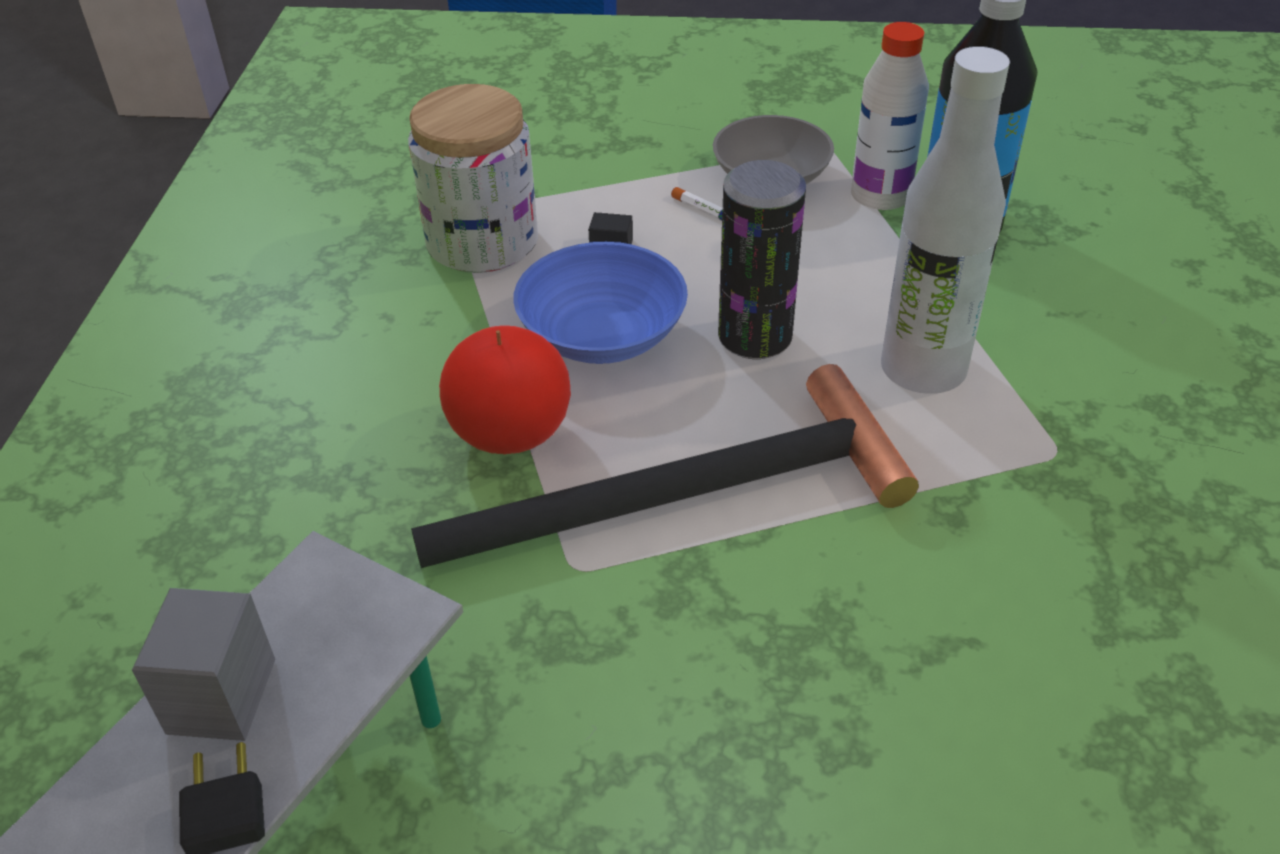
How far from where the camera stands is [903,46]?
914mm

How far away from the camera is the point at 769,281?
82.2cm

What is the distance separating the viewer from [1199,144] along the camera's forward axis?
1.064 meters

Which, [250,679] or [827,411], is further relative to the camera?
[827,411]

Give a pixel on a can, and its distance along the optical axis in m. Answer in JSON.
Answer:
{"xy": [760, 257], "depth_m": 0.808}

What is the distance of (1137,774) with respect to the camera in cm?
64.0

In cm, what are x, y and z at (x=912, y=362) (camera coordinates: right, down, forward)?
(18.2, -4.3, 83.3)

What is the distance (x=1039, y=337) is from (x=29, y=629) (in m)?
0.684

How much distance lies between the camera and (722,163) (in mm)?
1003

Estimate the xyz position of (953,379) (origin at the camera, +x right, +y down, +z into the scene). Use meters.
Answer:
(0.212, -0.032, 0.842)

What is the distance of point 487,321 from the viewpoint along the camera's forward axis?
2.988 feet

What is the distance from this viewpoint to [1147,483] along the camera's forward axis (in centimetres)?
78.5

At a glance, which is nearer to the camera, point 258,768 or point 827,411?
point 258,768

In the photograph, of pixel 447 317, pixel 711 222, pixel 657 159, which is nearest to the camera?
pixel 447 317

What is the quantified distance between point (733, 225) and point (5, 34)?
295.0 cm

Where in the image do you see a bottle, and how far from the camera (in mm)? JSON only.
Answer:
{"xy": [949, 235], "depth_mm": 756}

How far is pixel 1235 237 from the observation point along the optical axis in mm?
969

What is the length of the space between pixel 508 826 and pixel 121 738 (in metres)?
0.190

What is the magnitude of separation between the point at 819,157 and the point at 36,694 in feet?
2.295
